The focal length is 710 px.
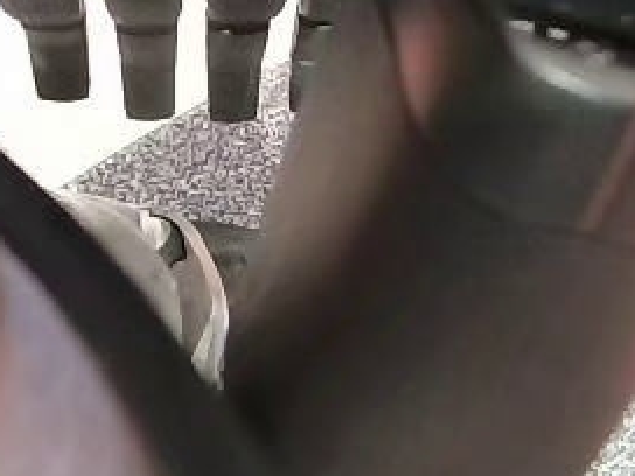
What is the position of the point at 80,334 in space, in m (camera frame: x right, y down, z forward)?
(-0.031, 0.013, 0.092)

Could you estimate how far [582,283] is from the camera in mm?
80

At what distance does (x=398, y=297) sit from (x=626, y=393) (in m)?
0.032

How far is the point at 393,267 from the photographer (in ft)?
0.243

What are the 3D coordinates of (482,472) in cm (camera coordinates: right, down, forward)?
(1.7, 2.5, 8.6)

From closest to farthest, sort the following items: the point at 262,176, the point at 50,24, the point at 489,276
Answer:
the point at 489,276 → the point at 50,24 → the point at 262,176

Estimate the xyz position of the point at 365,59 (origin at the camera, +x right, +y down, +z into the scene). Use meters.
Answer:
(0.005, -0.018, 0.072)

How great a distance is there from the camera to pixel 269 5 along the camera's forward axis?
14.9cm

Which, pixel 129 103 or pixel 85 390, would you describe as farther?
pixel 129 103

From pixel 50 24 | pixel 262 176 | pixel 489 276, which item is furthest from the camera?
pixel 262 176

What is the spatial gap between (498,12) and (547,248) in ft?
0.081

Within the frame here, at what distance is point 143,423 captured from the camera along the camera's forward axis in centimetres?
8.9

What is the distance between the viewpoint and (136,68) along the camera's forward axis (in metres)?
0.165

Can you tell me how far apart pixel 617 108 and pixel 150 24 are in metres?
0.107

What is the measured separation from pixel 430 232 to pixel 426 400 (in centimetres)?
1.9

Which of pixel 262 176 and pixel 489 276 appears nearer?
pixel 489 276

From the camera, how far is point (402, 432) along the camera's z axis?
0.082 m

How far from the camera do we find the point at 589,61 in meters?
0.068

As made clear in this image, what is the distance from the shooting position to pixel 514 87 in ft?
0.224

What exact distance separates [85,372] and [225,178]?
44.8 cm

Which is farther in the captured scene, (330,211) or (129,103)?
(129,103)

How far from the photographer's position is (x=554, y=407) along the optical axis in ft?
0.273
